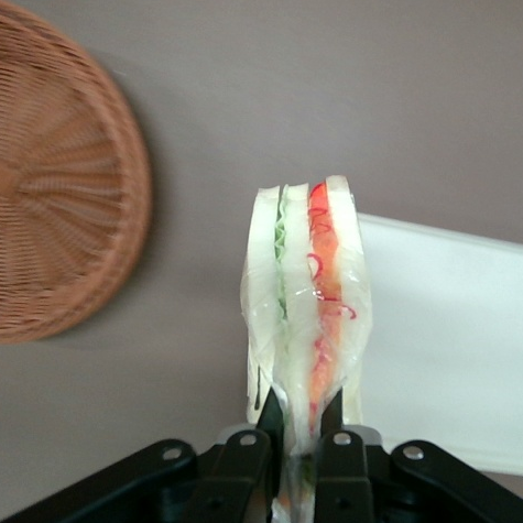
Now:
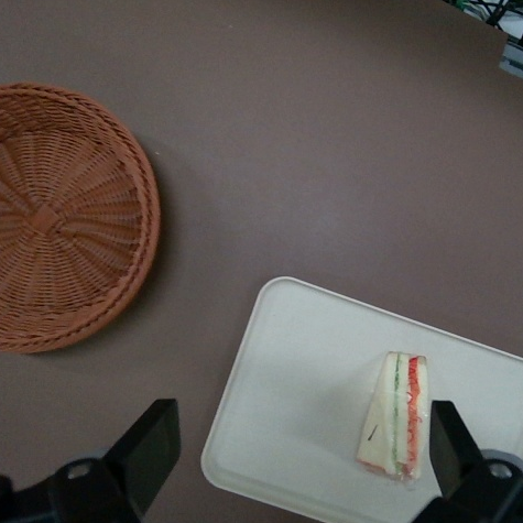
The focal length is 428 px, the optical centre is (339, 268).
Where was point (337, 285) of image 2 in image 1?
[368, 207]
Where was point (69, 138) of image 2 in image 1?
[0, 66]
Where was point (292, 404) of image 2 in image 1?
hidden
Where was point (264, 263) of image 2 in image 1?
hidden
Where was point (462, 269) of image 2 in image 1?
[510, 166]
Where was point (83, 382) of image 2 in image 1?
[100, 359]
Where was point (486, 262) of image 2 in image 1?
out of view
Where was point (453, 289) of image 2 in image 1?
[500, 191]
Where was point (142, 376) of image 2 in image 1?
[165, 341]
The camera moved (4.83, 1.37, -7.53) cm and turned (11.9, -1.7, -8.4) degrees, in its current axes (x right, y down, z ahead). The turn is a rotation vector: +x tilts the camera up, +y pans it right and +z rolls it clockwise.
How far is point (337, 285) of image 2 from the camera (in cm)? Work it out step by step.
Same point in image 1: (368, 207)
Lens distortion: small
Without the rotation = (368, 207) rotated by (-11.9, 1.7, 8.4) degrees = (383, 302)
Parallax in x = 383 - 337 = 46 px
Pixels from centre = 383 - 339 = 44 px
Depth = (focal length * move right - pixels from centre * move ahead) / parallax = (428 * 4.83 - 44 * (-7.53)) / 46 = (2067.24 - (-331.32)) / 46 = 2398.56 / 46 = 52.1 cm
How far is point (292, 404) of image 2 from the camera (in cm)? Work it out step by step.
Same point in image 1: hidden, so can't triangulate
Depth by eye ~ 51.7 cm
